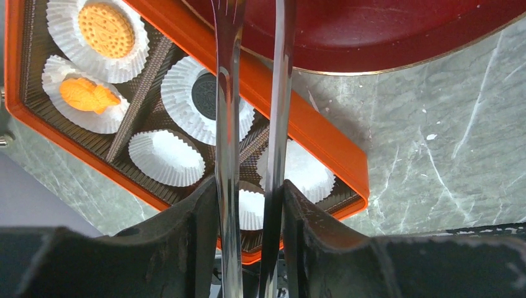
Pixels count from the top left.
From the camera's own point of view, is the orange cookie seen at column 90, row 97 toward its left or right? Left
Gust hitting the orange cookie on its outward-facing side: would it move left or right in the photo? Right
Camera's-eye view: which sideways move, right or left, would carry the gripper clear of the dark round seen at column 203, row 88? Right
